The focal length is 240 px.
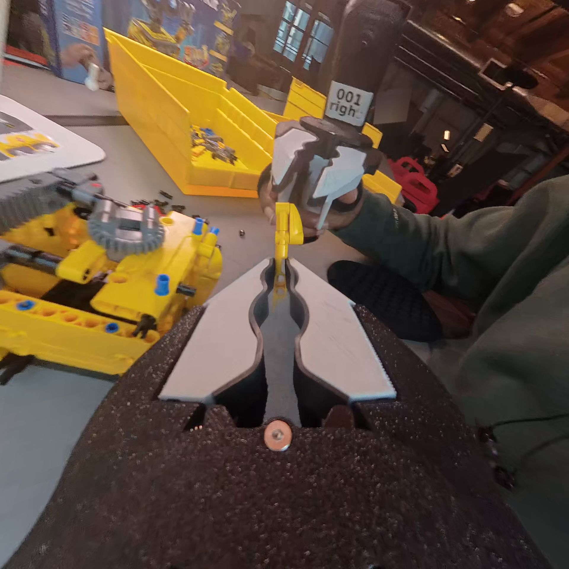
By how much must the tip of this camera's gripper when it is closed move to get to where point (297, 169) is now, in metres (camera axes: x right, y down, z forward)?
(0.009, -0.063, 0.008)

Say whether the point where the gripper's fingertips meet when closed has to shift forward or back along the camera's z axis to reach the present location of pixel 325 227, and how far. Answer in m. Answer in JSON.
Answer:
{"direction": "forward", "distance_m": 0.134}

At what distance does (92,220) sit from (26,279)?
6.5cm

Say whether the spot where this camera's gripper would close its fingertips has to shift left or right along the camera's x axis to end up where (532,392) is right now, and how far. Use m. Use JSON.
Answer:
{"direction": "right", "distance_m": 0.202}

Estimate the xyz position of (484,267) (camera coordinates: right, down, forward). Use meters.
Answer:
(0.274, -0.023, 0.327)

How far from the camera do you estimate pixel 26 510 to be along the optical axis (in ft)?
0.35

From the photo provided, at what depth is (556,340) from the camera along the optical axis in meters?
0.20

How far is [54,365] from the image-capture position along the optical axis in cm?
14.6

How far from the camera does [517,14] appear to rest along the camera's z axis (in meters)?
3.54

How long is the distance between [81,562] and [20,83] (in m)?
0.58

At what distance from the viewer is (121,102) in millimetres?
399

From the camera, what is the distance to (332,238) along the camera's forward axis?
1.465 feet

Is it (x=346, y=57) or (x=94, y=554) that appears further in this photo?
(x=346, y=57)

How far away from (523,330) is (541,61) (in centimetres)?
644.5

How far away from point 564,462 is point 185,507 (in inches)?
9.75

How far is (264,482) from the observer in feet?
0.15

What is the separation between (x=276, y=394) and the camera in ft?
0.64

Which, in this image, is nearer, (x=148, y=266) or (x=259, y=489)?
(x=259, y=489)

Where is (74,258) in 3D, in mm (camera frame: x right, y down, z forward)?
(-82, -10, 94)

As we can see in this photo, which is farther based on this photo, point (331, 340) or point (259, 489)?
point (331, 340)

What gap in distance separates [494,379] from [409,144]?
17.058ft

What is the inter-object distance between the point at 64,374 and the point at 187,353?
0.13 m

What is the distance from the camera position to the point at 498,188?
3.29 m

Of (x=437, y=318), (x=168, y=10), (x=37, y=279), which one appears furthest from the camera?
(x=168, y=10)

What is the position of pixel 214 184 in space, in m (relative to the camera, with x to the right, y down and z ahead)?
(-0.097, -0.138, 0.330)

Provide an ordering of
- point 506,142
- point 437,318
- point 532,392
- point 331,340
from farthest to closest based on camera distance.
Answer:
1. point 506,142
2. point 437,318
3. point 532,392
4. point 331,340

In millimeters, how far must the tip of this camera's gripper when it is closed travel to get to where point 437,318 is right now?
322
